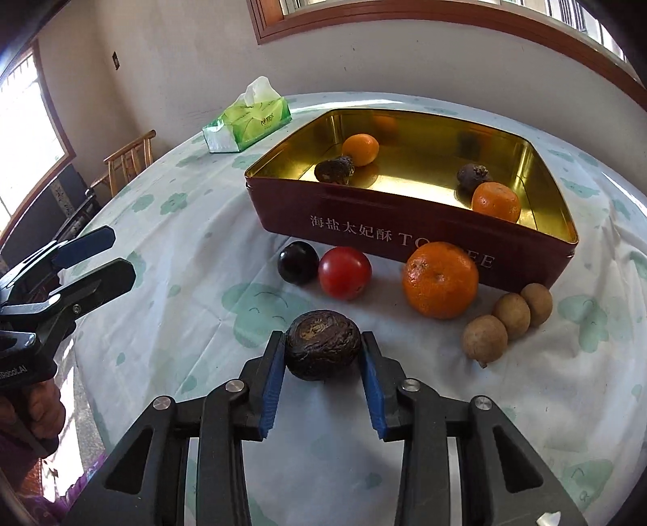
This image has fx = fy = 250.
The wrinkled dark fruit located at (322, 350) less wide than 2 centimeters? No.
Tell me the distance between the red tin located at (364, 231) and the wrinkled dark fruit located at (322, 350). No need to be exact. Around 8 centimeters.
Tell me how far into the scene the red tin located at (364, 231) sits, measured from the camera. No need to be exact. Around 15 centimeters.
